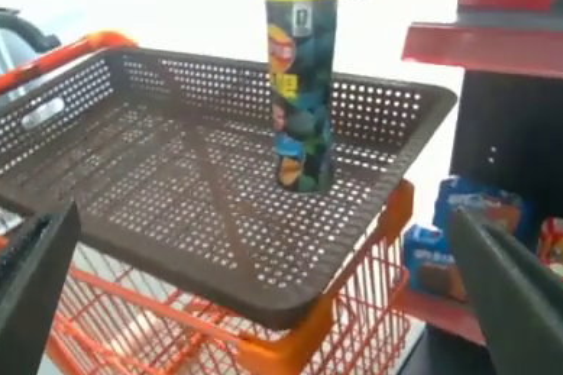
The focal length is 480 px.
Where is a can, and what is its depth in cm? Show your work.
Position in the image: (301, 89)
Opposite edges: (272, 90), (330, 90)
Span in the image = 330 − 272 = 58 px
Physical span ≈ 5.4 cm
Distance from the camera = focal length × physical span / span in the image = 480 × 5.4 / 58 = 44.7 cm
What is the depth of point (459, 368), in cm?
107.5
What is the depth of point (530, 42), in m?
0.458
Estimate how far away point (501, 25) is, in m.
0.479
